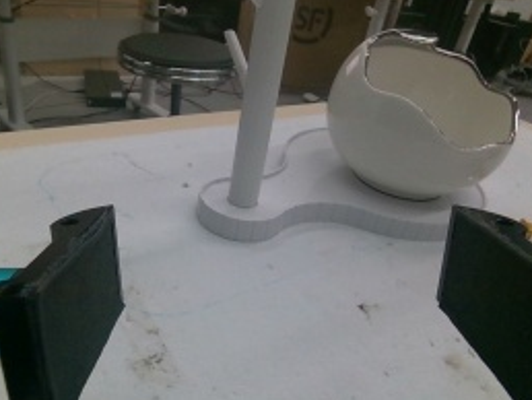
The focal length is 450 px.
[request] Estimate the distance between the camera and the bowl at 421,114.
A) 0.14 m
B) 0.55 m
C) 0.28 m
D) 0.07 m
[reply] C) 0.28 m
[request] need width of the bowl at 421,114
A) 0.13 m
B) 0.32 m
C) 0.08 m
D) 0.20 m
[reply] A) 0.13 m
